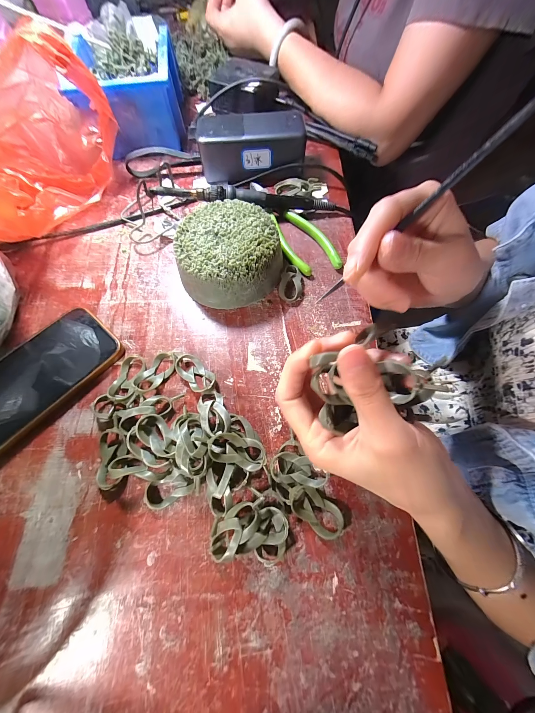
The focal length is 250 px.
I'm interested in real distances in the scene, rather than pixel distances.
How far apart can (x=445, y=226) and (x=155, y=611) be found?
0.305m

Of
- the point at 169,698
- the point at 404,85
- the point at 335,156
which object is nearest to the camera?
the point at 169,698

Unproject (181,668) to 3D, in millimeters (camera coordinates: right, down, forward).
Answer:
(-54, 194, 155)

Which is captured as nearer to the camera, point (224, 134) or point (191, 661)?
point (191, 661)

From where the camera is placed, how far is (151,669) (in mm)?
155

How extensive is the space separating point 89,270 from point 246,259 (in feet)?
0.618

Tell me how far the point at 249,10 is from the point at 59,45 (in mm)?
278

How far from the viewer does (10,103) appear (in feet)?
0.895

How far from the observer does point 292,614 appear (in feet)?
0.538

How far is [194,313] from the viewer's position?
257 mm

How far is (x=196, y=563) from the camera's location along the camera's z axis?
0.576 ft

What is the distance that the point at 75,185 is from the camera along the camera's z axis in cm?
30.6

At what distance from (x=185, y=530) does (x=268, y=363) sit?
5.74 inches

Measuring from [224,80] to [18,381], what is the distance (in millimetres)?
463

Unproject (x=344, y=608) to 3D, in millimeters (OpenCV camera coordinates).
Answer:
(51, 167, 165)

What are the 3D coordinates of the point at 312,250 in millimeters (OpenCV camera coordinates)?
(52, -122, 286)

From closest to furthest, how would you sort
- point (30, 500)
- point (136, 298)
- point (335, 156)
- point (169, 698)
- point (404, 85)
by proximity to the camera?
point (169, 698)
point (30, 500)
point (136, 298)
point (404, 85)
point (335, 156)

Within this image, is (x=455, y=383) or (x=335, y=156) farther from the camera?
(x=335, y=156)

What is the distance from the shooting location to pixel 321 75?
34.5cm

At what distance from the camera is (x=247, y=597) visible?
168mm

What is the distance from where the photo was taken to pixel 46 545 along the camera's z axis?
7.13 inches

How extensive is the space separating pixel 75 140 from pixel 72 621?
1.591ft
